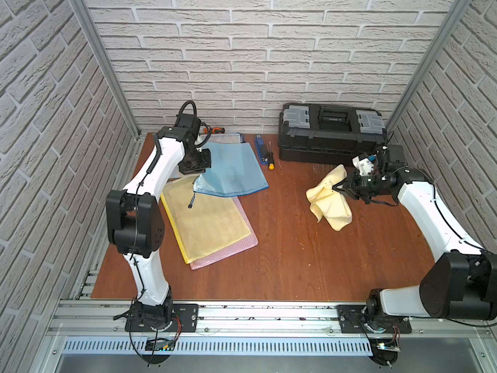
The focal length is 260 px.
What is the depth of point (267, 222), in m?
0.951
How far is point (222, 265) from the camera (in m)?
0.851
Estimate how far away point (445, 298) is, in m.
0.425
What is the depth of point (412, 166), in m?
1.077
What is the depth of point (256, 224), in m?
0.943
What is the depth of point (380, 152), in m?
0.696
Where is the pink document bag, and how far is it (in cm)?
(250, 242), 89.5 cm
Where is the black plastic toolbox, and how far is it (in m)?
(313, 133), 0.996 m
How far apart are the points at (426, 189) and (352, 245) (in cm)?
41.8
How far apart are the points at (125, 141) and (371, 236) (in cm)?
108.4
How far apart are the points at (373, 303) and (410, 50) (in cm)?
86.1
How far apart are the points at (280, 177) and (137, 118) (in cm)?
71.2
